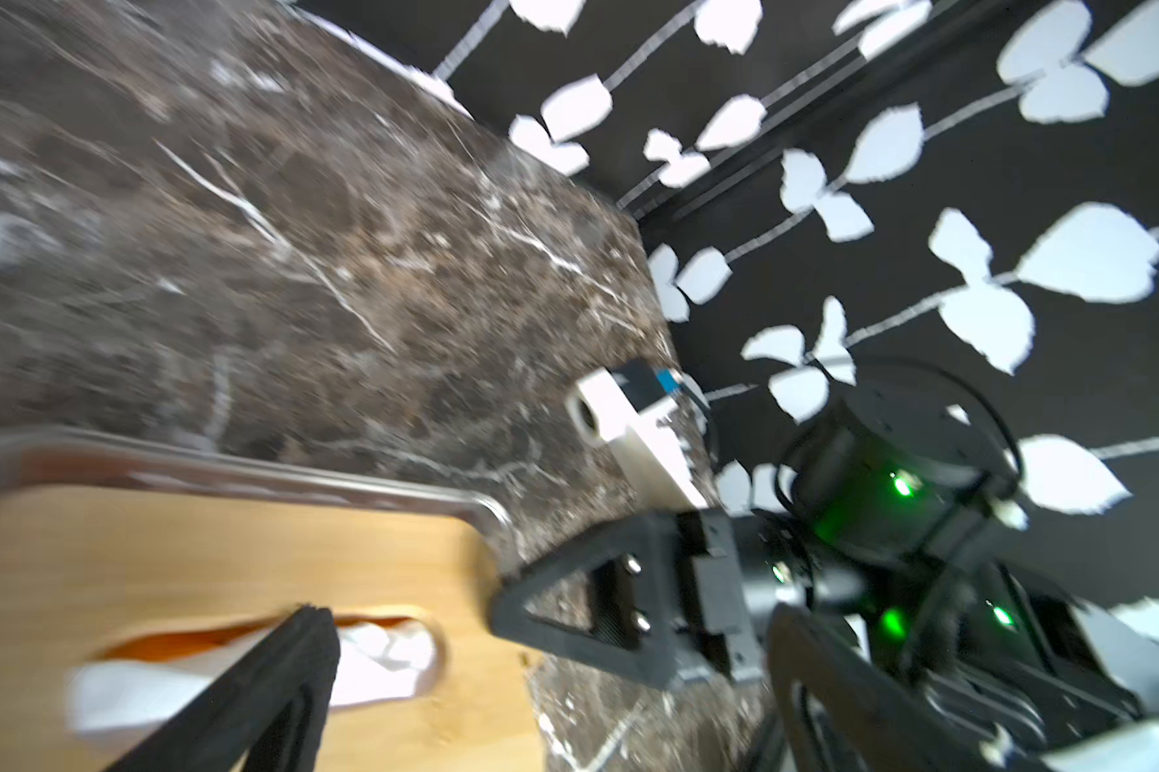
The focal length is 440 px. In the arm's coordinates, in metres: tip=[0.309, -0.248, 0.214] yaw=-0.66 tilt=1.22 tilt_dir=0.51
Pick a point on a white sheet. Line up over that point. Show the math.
White sheet: pixel (379, 655)
Spot straight below the gripper: (248, 655)
Offset right in the image ≈ 0.012 m
Offset up in the image ≈ -0.002 m
Image right, in the arm's axes = (cos(yaw), sin(yaw)) = (cos(-0.66), sin(-0.66)) = (0.790, -0.613)
Image up, in the arm's axes = (-sin(yaw), cos(yaw)) = (0.613, 0.790)
Move = offset right × image right + offset up × image up = 0.012 × (0.790, -0.613) + (-0.002) × (0.613, 0.790) = (0.008, -0.009) m
New position = tip + move = (0.309, -0.248) + (0.008, -0.009) = (0.317, -0.257) m
Length of the move = √(0.008² + (-0.009)²) = 0.012 m
Lined up before moving (within 0.02 m)? 0.012 < 0.02, so yes
